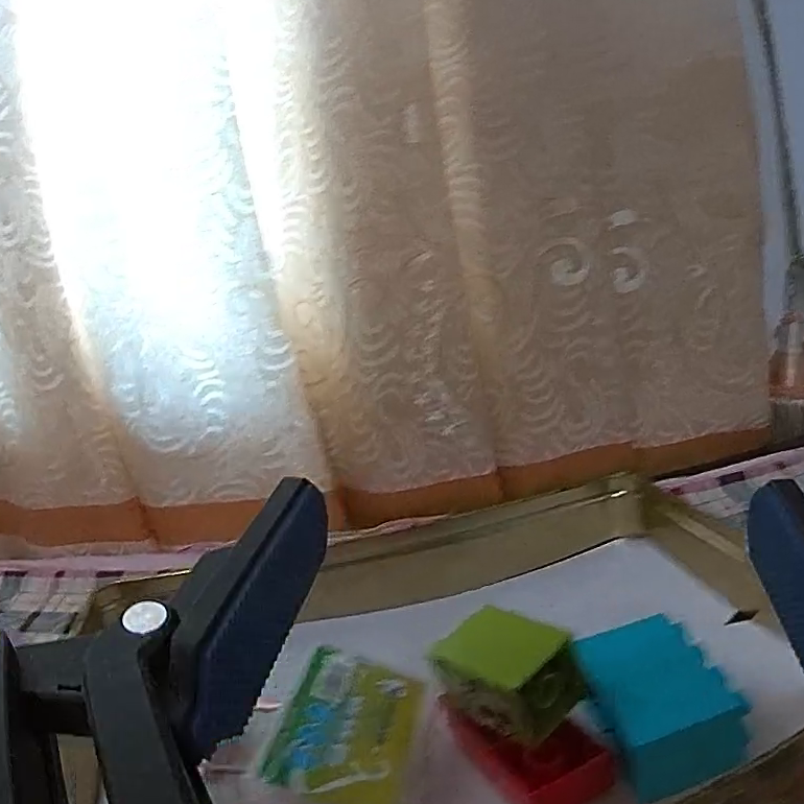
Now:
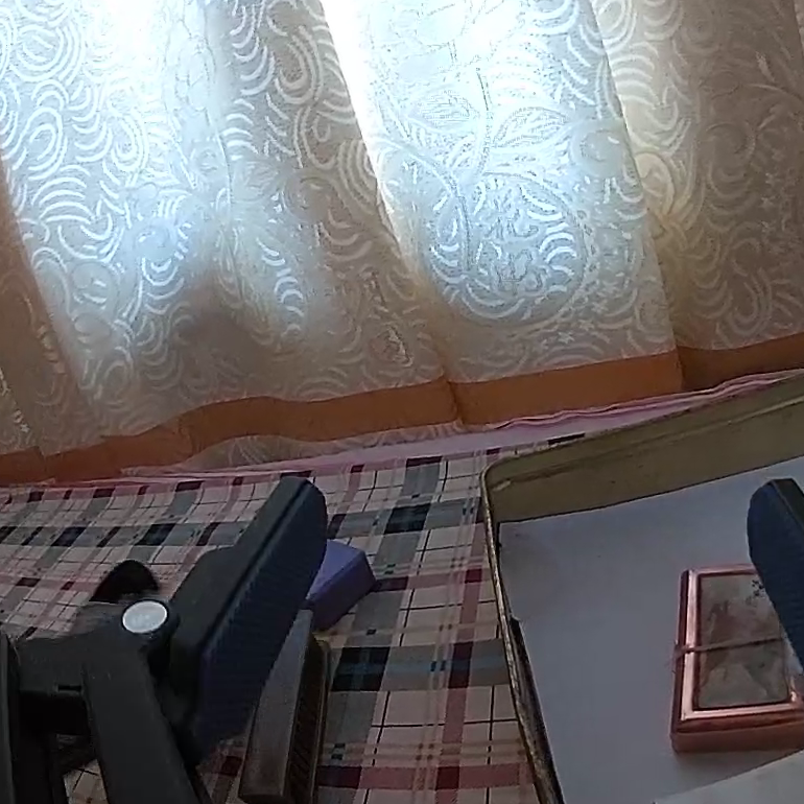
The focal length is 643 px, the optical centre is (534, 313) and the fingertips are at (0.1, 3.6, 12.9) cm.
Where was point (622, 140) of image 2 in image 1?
[266, 294]
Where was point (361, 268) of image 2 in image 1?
[56, 398]
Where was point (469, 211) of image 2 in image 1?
[136, 355]
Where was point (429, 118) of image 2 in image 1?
[109, 267]
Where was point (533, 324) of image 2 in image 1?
[198, 459]
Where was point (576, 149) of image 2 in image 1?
[222, 303]
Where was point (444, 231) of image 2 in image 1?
[120, 370]
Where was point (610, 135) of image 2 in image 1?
[252, 290]
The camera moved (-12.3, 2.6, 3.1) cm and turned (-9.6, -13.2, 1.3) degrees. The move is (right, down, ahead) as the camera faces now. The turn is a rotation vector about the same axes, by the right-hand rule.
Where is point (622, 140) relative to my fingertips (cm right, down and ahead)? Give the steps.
Same point in image 1: (266, 294)
Lens distortion: too large to triangulate
Depth by eye: about 34.6 cm
Right of the camera: about 4.9 cm
Down from the camera: about -9.6 cm
From the fingertips = (right, down, depth) - fingertips = (4.9, -9.6, 34.6) - (0.1, 3.6, 12.9) = (4.8, -13.2, 21.7) cm
Would the fingertips close on that exact spot? no
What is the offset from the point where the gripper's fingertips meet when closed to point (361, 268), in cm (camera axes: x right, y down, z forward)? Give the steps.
Same point in image 1: (56, 398)
Lens distortion: too large to triangulate
Depth by eye: about 36.4 cm
Right of the camera: about -10.0 cm
Down from the camera: about -2.6 cm
From the fingertips = (right, down, depth) - fingertips = (-10.0, -2.6, 36.4) - (0.1, 3.6, 12.9) = (-10.1, -6.2, 23.5) cm
Would the fingertips close on that exact spot? no
